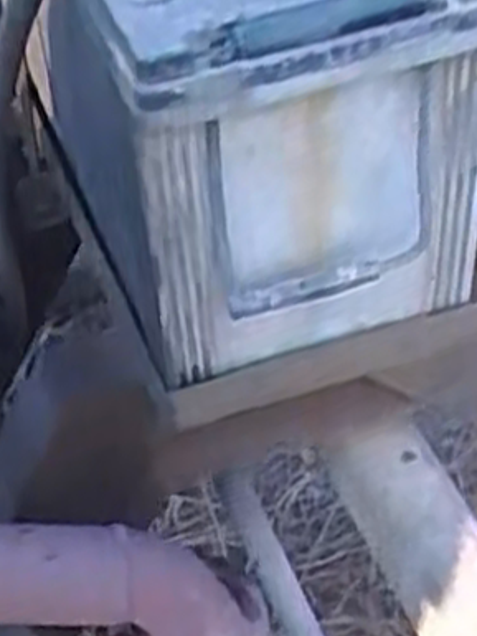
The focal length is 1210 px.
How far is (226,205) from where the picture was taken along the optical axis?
0.587m

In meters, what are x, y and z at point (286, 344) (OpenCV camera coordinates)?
(0.025, 0.014, 0.639)

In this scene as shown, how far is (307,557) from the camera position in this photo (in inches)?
45.53

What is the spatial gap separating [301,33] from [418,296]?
18.1cm

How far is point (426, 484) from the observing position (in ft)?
2.596

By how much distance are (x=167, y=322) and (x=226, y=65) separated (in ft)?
0.494

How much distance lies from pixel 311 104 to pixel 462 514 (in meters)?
0.326

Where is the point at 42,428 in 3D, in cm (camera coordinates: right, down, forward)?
(-12.2, 6.9, 74.5)

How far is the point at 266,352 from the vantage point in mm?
640

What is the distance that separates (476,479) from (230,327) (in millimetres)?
676

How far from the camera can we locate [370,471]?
0.825 m

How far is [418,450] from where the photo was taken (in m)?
0.803

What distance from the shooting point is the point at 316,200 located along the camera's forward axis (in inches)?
23.67

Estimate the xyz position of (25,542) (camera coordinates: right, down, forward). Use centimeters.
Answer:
(-10.5, 11.0, 58.3)

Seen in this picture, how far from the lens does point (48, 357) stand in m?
0.750

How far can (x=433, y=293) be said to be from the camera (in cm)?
65.3

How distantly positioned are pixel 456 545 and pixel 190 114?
14.52 inches
